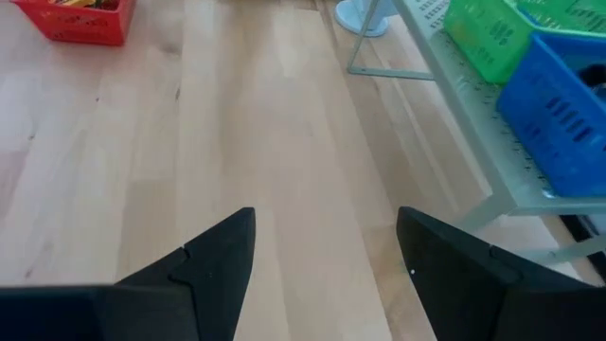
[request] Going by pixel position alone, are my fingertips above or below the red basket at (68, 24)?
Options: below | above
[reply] below
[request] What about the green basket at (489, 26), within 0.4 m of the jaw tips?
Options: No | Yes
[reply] Yes
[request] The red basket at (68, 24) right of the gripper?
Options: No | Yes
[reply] No
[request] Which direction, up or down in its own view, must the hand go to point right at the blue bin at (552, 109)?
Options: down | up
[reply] up
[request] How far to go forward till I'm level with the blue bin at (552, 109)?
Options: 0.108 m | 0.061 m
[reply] 0.108 m
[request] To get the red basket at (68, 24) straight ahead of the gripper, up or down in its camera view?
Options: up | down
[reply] up
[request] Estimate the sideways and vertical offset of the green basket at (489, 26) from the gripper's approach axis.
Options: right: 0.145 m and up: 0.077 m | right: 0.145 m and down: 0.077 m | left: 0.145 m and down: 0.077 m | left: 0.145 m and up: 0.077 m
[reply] right: 0.145 m and up: 0.077 m
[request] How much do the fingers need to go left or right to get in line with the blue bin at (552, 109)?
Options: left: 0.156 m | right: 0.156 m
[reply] right: 0.156 m
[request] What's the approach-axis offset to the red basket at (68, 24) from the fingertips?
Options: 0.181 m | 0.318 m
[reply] 0.318 m
